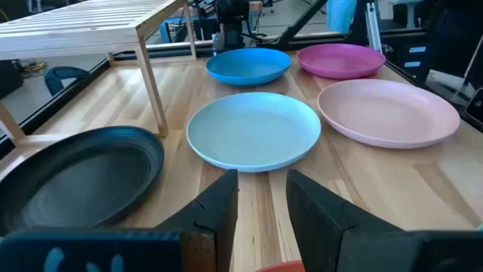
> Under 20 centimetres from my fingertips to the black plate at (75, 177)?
no
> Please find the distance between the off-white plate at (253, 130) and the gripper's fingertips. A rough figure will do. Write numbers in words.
twenty-eight centimetres
